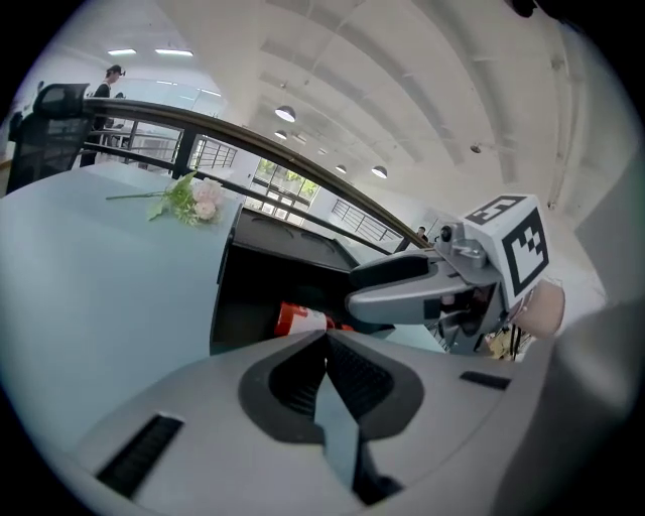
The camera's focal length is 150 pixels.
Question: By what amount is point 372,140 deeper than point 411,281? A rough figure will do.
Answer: My estimate is 14 feet.

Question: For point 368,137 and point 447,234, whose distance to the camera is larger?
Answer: I think point 368,137.

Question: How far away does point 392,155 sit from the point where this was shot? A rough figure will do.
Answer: Maybe 15 feet.

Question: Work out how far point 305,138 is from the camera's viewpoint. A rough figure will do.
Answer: I'd say 17 feet.

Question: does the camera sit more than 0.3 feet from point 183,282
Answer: Yes

